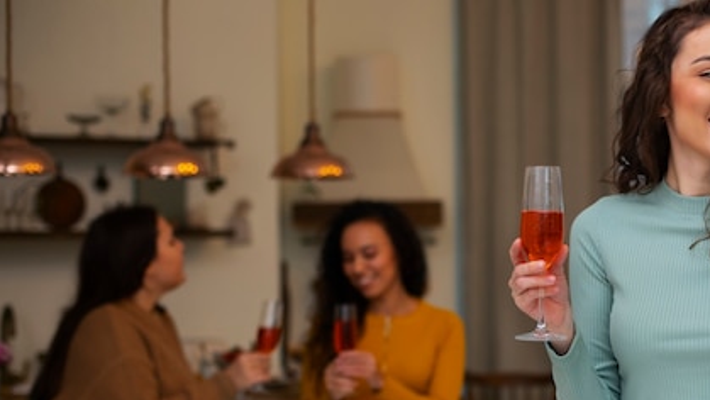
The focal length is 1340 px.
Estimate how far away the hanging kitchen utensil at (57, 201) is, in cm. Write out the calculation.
Opposite edges: (43, 184), (78, 221)
Physical size ≈ 19.8 cm
Size in the image = √((78 − 43)² + (221 − 184)²) = 51 px
Distance from the camera = focal length × physical size / size in the image = 1340 × 19.8 / 51 = 520.2 cm
